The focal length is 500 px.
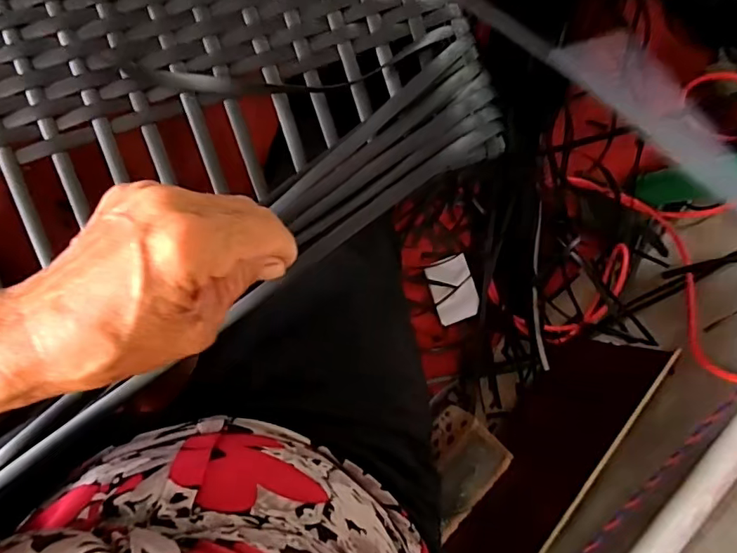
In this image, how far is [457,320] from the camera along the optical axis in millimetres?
868

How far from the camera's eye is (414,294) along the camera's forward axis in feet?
2.84

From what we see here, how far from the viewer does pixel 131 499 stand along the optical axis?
286 millimetres

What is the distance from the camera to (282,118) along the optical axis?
303 millimetres

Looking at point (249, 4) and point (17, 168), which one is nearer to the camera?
point (17, 168)

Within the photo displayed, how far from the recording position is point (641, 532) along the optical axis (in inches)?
23.48

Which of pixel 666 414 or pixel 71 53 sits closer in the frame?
pixel 71 53

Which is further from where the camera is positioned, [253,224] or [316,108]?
[316,108]

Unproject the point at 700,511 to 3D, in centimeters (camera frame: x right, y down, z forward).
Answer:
(33.8, 24.6, 58.3)

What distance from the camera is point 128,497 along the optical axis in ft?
0.94

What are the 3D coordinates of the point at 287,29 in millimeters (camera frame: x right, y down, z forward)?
(-52, -152, 302)

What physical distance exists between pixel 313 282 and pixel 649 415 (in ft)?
1.87

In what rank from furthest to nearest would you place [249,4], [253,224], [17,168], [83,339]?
[249,4]
[17,168]
[253,224]
[83,339]

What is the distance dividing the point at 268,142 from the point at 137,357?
0.17 metres

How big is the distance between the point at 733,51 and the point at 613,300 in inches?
21.67

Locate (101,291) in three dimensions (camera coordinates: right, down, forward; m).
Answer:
(-0.095, 0.005, 0.165)

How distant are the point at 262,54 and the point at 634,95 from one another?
0.92 metres

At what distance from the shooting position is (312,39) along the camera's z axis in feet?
1.01

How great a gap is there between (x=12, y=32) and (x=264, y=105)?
0.15 metres

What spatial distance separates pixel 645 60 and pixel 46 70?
40.49 inches

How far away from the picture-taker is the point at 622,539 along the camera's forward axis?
0.60 m

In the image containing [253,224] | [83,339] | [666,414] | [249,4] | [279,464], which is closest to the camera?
[83,339]

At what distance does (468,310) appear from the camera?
2.843 ft
